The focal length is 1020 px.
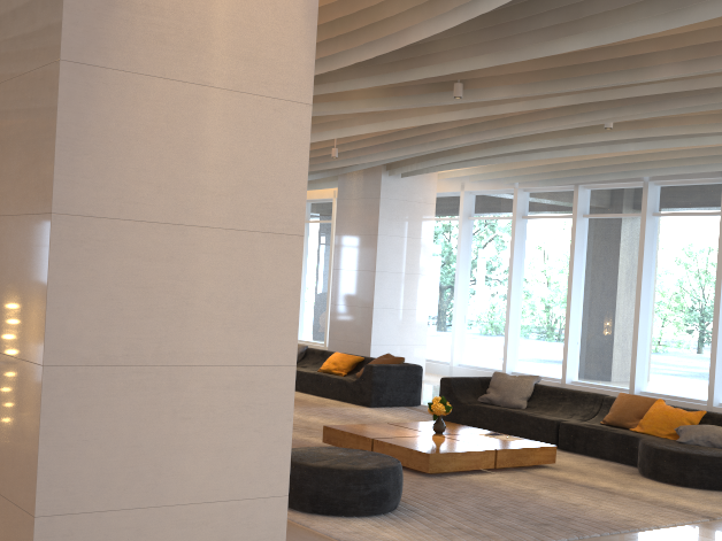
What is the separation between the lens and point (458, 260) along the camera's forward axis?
19.3m

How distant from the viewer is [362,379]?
13610 millimetres

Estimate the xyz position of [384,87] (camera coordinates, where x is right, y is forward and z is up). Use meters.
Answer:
(0.24, 10.56, 1.87)

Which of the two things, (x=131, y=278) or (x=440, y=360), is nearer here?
(x=131, y=278)

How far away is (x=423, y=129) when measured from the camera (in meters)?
13.5

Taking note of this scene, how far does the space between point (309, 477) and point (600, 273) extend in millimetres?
10770

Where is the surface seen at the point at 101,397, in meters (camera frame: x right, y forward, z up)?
(-1.10, 4.27, -0.54)

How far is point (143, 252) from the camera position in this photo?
14.3ft

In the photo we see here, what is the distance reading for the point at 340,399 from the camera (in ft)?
45.9

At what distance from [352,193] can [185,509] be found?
1368 centimetres

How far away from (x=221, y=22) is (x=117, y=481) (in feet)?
6.81

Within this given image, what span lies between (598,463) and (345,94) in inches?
181

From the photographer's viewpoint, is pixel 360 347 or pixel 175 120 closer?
pixel 175 120

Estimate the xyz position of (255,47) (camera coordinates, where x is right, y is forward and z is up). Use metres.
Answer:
(-0.48, 4.68, 1.02)

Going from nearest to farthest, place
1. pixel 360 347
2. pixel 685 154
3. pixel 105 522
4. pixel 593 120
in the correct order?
pixel 105 522 < pixel 593 120 < pixel 685 154 < pixel 360 347

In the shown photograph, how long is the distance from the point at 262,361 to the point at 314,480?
2578 mm

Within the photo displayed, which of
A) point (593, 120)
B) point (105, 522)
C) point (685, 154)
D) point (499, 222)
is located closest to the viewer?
point (105, 522)

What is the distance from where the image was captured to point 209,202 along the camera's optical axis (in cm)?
455

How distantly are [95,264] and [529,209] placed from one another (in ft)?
48.0

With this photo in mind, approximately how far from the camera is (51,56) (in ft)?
13.8

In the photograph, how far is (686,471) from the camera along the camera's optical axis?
918 centimetres

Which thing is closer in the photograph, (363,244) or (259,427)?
(259,427)

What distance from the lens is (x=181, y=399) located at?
4491mm
